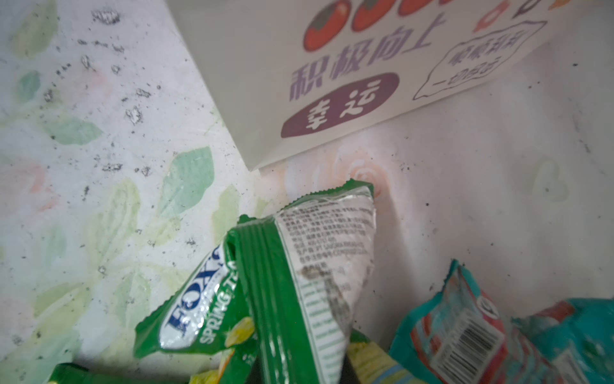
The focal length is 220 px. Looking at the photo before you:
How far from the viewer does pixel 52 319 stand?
137mm

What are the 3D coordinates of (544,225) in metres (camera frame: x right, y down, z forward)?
(0.198, 0.016, 0.174)

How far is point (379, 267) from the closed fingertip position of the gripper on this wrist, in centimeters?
8.7

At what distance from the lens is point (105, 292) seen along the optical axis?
141 mm

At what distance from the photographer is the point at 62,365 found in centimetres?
12.9

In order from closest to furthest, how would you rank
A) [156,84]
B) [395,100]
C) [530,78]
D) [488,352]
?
[488,352]
[395,100]
[156,84]
[530,78]

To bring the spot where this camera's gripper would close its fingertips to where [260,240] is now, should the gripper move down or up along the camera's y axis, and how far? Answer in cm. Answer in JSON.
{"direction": "up", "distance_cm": 3.9}

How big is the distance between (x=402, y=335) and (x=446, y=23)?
0.479 ft

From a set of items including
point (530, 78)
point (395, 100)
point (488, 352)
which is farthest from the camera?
point (530, 78)

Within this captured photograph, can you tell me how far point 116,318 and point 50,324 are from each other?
40 mm

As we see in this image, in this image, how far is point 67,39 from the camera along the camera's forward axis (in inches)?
5.86

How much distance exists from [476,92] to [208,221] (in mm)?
231

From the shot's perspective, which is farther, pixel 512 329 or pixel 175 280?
pixel 175 280

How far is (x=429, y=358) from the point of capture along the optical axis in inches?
4.57

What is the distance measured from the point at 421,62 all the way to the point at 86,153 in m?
0.21

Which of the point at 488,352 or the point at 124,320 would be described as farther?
the point at 124,320

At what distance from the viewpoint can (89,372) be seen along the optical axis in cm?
13.1

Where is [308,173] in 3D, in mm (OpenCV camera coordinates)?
(5, -20, 158)

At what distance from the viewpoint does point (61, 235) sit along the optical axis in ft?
0.46

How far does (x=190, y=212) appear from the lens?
0.15 metres

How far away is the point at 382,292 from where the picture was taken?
15.7cm

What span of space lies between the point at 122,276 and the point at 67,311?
0.125 ft

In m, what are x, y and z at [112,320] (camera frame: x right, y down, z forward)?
(-0.123, 0.071, 0.140)

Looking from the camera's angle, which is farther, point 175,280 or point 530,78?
point 530,78

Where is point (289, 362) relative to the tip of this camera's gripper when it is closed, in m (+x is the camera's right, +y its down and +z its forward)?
(-0.002, -0.011, -0.037)

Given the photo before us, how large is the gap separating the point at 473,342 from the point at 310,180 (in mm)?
124

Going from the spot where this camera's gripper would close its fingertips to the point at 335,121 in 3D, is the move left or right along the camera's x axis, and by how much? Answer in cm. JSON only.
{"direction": "right", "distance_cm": 2.1}
